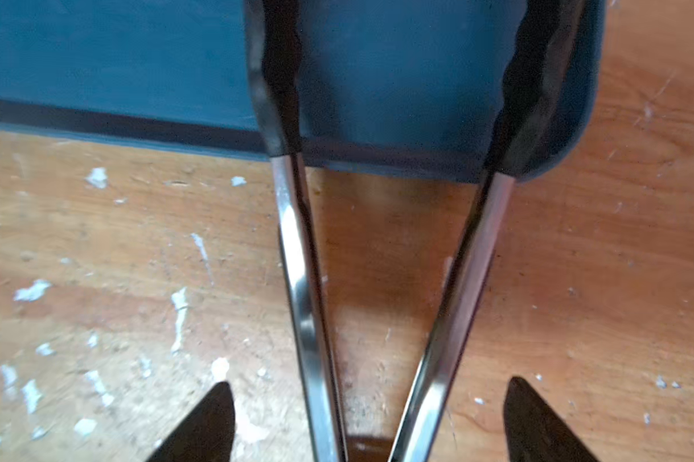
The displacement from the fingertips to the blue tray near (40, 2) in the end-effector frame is 119 mm to the left, 81 mm up and 84 mm forward.
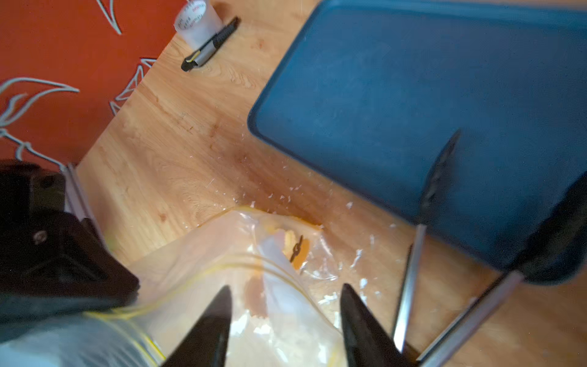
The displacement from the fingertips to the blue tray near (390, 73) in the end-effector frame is 136 mm to the right, 83 mm up and 245 mm forward.
